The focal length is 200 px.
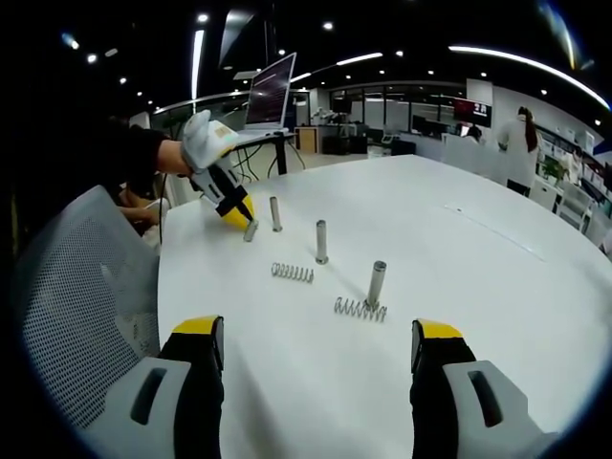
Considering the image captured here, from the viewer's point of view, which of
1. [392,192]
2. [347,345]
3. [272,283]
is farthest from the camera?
[392,192]

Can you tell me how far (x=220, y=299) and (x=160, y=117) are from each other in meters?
6.57

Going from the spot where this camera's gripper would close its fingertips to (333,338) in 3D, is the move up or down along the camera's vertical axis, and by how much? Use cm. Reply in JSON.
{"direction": "down", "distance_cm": 3.7}

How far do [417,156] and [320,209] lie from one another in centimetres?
90.9

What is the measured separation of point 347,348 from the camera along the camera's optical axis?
6.32 inches

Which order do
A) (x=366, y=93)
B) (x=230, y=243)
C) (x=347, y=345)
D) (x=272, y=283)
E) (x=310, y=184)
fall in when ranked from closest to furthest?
(x=347, y=345) → (x=272, y=283) → (x=230, y=243) → (x=310, y=184) → (x=366, y=93)

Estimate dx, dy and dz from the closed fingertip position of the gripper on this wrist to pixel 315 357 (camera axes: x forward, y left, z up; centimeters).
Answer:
(2.9, 0.3, -4.8)

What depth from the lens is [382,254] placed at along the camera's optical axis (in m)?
0.27

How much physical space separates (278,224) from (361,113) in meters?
6.12

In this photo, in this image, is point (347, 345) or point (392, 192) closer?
point (347, 345)

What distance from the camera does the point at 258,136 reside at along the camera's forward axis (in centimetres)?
47.9

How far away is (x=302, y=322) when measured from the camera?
0.19 meters

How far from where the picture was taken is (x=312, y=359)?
153 millimetres

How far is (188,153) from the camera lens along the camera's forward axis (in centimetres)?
23.2

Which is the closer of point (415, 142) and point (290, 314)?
point (290, 314)

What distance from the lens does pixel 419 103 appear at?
4087 millimetres

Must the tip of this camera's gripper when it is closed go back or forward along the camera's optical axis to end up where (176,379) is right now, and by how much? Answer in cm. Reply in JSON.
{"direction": "back", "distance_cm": 7.7}

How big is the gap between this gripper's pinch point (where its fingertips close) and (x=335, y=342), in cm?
5.9

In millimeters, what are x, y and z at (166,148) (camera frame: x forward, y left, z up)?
(245, 239, 137)

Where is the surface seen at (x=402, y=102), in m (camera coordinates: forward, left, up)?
(4.348, -2.426, 3.585)

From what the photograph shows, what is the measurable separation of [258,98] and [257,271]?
645 millimetres

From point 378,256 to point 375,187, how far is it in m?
0.30

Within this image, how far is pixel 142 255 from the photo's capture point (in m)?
0.24

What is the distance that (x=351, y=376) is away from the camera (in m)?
0.14

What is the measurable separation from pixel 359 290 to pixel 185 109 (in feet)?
21.22

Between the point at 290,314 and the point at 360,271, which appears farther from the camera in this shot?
the point at 360,271

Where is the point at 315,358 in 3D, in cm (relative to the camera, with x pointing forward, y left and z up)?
(15.4, -0.1, -11.0)
